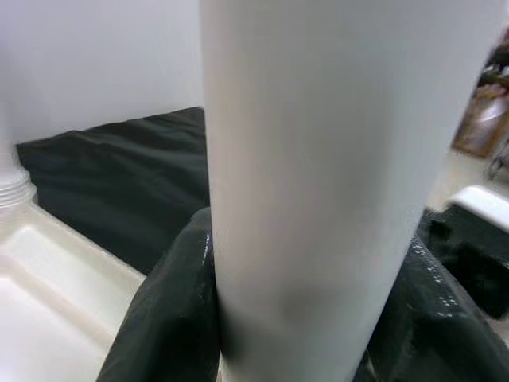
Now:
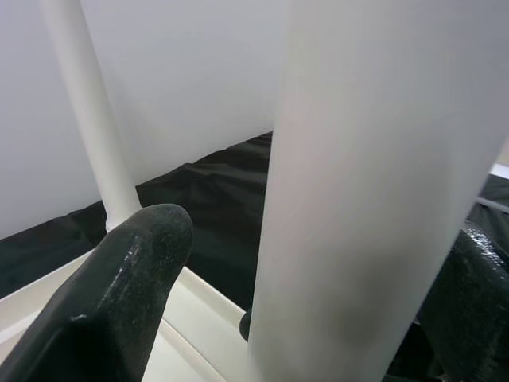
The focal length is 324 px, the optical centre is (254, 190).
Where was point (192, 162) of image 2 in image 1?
[82, 130]
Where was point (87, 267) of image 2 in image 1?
on the gripper
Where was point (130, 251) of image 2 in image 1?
on the gripper
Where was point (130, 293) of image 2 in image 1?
on the gripper
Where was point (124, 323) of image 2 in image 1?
on the gripper
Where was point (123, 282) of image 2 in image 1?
on the gripper
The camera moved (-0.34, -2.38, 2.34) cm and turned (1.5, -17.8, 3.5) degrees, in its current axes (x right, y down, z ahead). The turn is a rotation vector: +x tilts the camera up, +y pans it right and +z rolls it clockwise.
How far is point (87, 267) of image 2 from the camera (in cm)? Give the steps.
Match in image 1: it moves with the camera, so can't triangulate
Depth by eye ≈ 6.4 cm
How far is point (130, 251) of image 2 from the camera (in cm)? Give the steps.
Match in image 1: it moves with the camera, so can't triangulate
Depth by eye ≈ 6.7 cm
